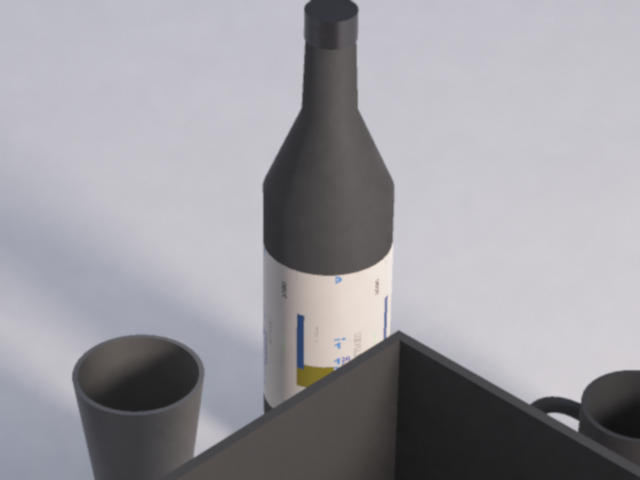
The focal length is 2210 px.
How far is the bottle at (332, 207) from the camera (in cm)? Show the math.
Physical size ≈ 7.4 cm
Edges: (263, 207), (393, 207)
Size in the image = 393 − 263 = 130 px
Depth = focal length × physical size ÷ size in the image = 2210 × 7.4 ÷ 130 = 125.8 cm
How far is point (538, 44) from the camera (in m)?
1.795
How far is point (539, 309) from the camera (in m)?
1.490
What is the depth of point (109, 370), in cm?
130.6
